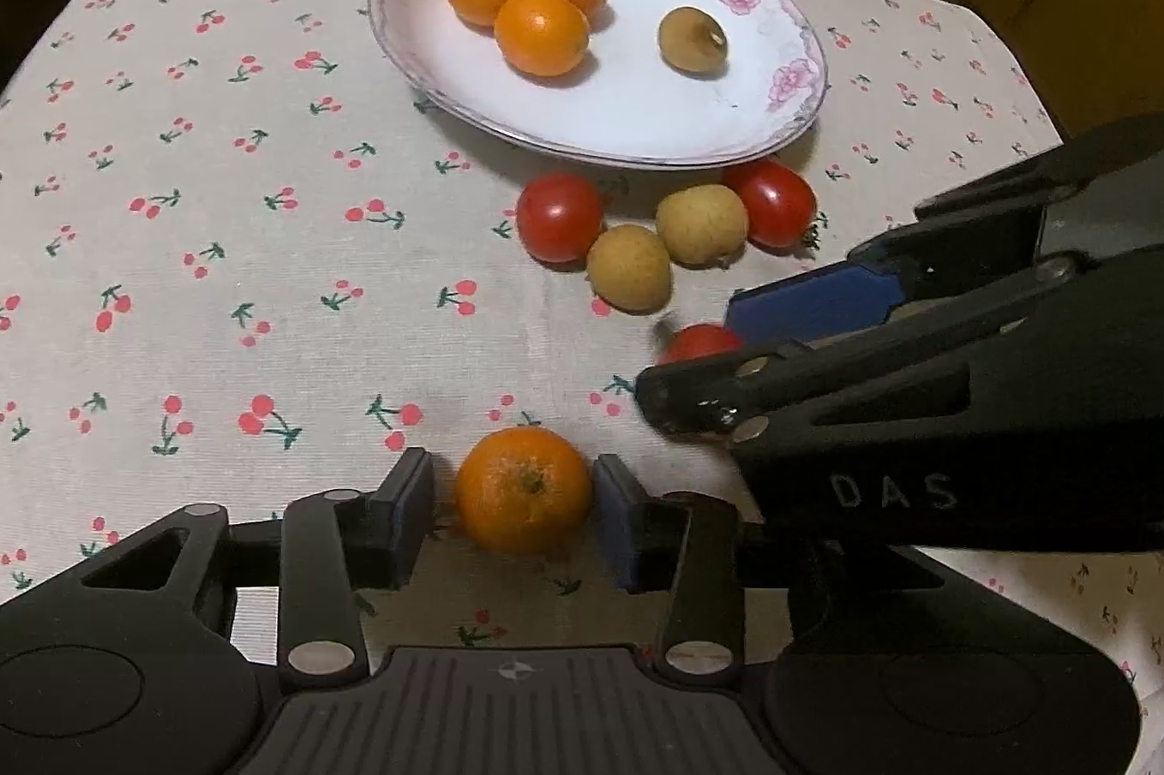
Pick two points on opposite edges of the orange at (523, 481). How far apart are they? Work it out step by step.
True span ≈ 3.0 cm
Endpoints: (523, 426), (523, 553)
Apparent span = 553 − 426 = 127 px
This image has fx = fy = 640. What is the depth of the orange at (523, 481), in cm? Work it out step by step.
Distance = focal length × true span ÷ apparent span = 640 × 3.0 ÷ 127 = 15.1 cm
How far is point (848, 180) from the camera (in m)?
0.24
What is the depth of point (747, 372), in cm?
12.8
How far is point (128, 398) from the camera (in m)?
0.17
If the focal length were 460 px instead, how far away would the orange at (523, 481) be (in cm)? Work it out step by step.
Distance = focal length × true span ÷ apparent span = 460 × 3.0 ÷ 127 = 10.9 cm
